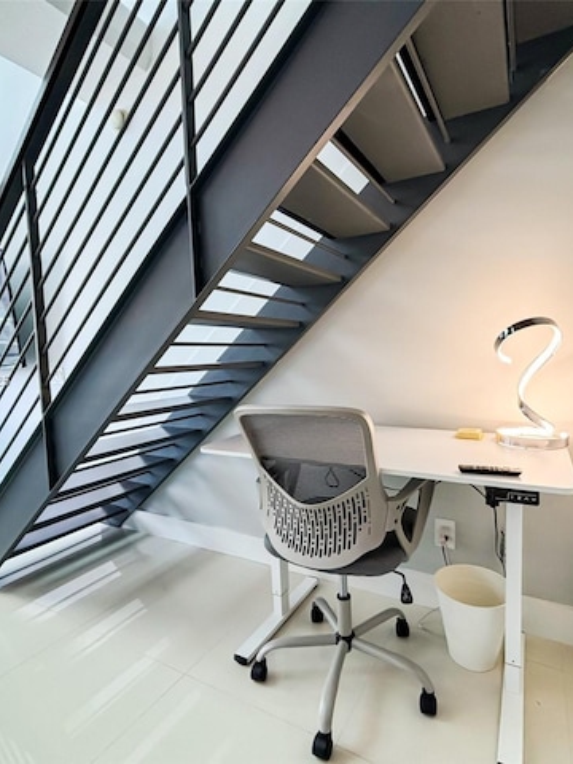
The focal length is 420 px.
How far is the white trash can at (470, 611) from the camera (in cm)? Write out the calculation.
Edges: (469, 564), (469, 670)
Actual span ~ 38.7 cm
Span in pixels = 670 - 564 = 106 px
Distance from the camera = focal length * actual span / span in pixels = 420 * 38.7 / 106 = 153.3 cm
